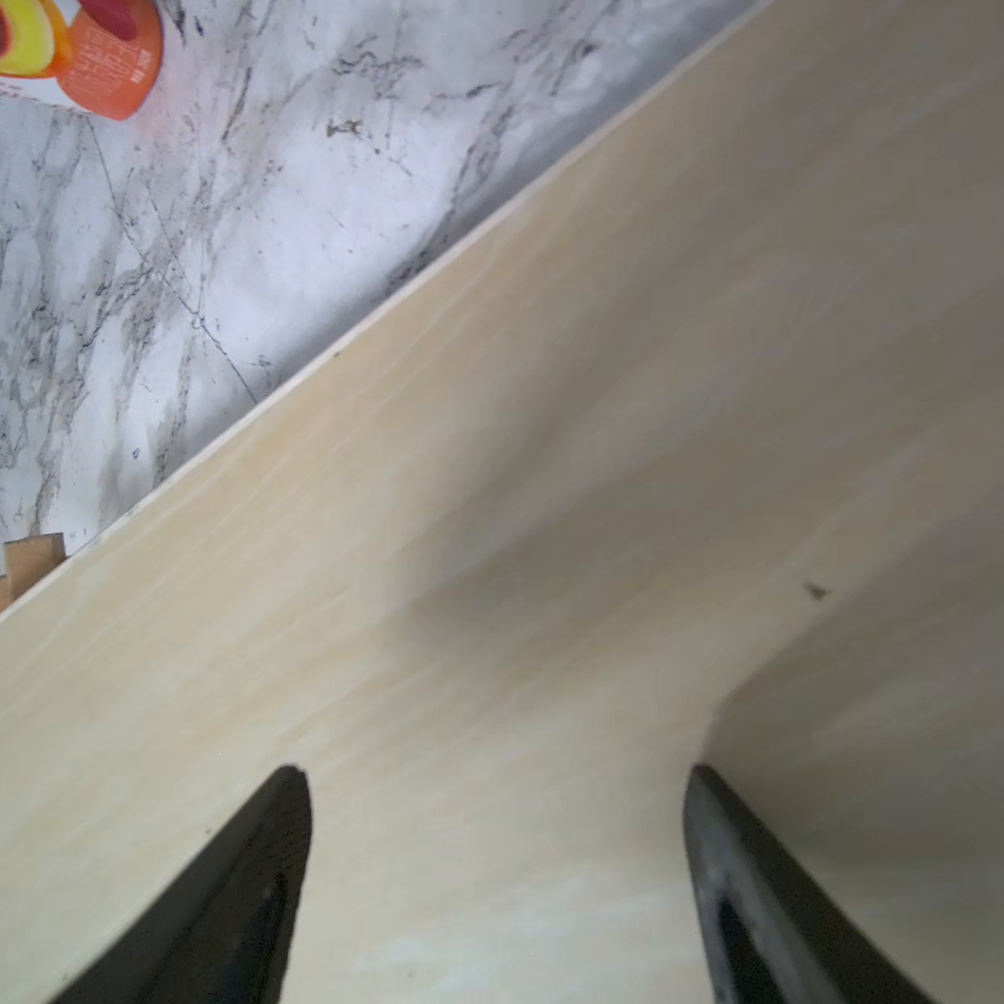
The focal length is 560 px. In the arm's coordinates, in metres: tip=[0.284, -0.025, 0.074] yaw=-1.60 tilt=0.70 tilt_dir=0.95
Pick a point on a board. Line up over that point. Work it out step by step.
Board: pixel (809, 472)
Going straight down, the gripper lands at: (561, 749)
Gap right in the image ≈ 0.040 m
Gap up in the image ≈ 0.053 m
Image right, in the arm's axes = (cos(yaw), sin(yaw)) = (cos(-1.60), sin(-1.60)) = (-0.029, -1.000)
Image up, in the arm's axes = (-sin(yaw), cos(yaw)) = (1.000, -0.029)
Move = gap right · image right + gap up · image up = 0.040 · (-0.029, -1.000) + 0.053 · (1.000, -0.029) = (0.052, -0.042) m
Target = tip + move = (0.284, -0.025) + (0.052, -0.042) = (0.336, -0.067) m
Distance to move = √(0.052² + (-0.042)²) = 0.067 m
Lined up before moving (within 0.02 m)? 0.067 ≥ 0.02, so no
